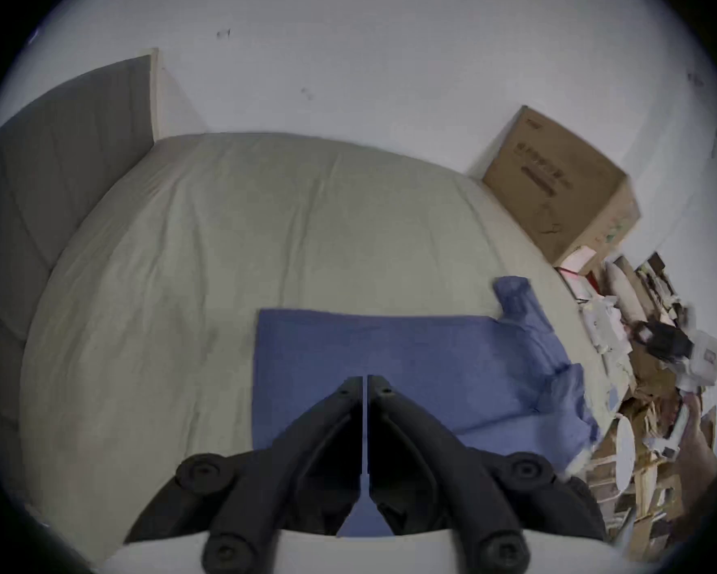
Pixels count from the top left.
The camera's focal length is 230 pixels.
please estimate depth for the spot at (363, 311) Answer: 0.331 m
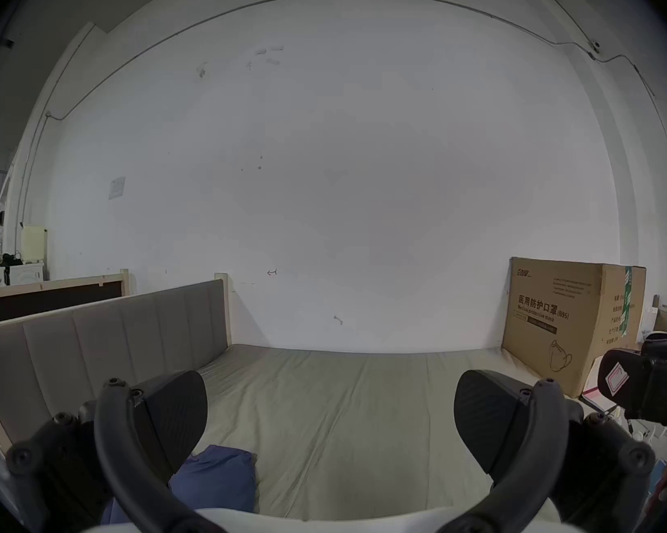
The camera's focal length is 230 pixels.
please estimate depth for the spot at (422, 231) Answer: 1.048 m
